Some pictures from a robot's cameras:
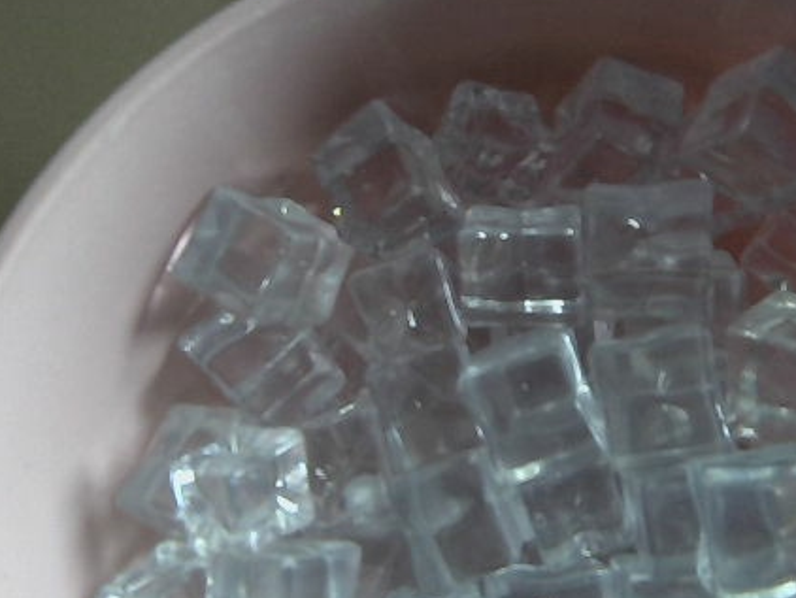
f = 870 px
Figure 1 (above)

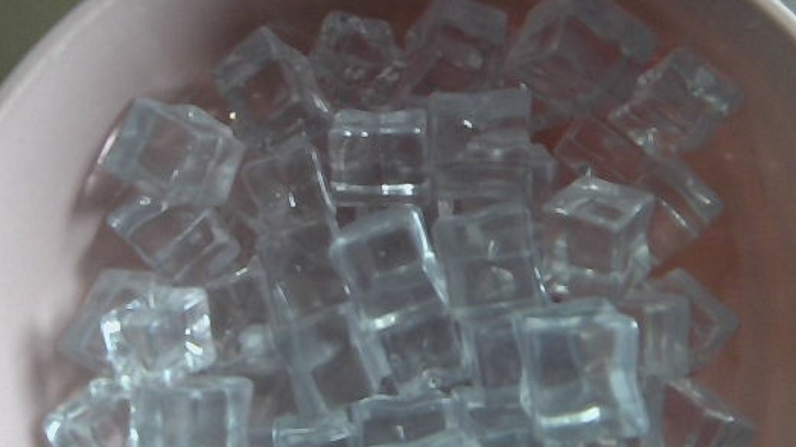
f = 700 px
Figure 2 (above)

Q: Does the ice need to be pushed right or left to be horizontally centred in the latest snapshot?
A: right
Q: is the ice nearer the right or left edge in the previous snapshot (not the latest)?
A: left
